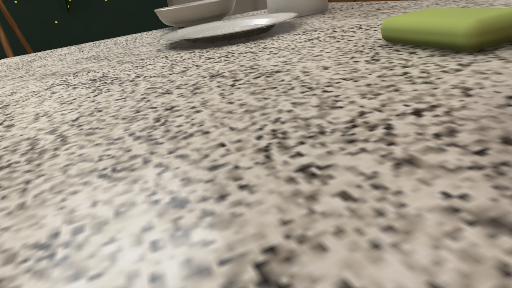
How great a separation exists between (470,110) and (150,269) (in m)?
0.186

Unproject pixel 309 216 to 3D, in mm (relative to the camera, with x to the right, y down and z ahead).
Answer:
(20, 27, 134)

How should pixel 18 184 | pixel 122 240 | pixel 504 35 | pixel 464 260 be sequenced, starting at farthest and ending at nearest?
pixel 504 35 > pixel 18 184 > pixel 122 240 > pixel 464 260

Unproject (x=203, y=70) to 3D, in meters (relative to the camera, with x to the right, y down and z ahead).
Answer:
(-0.061, -0.085, 0.413)

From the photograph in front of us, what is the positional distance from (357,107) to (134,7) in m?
4.979

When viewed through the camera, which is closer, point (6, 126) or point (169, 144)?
point (169, 144)

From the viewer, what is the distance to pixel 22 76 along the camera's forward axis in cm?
59.2

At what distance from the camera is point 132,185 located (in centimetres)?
17.9

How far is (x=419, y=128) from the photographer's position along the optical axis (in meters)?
0.189

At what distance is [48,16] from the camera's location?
4.286 m

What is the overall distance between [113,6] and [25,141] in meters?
4.861

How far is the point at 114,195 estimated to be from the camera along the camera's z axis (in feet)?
0.565

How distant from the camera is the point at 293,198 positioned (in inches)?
5.79

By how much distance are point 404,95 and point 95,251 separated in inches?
8.02

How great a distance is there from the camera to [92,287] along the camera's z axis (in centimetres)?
11.7

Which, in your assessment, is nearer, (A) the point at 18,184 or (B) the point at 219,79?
(A) the point at 18,184

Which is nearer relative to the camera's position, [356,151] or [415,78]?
[356,151]

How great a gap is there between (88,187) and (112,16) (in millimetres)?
4972

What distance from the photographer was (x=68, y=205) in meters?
0.170

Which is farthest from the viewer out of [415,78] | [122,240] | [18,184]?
[415,78]

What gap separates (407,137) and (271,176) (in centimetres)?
7.4

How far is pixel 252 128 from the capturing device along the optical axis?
225 mm

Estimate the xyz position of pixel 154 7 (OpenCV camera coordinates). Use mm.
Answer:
(-1337, -1798, 4687)
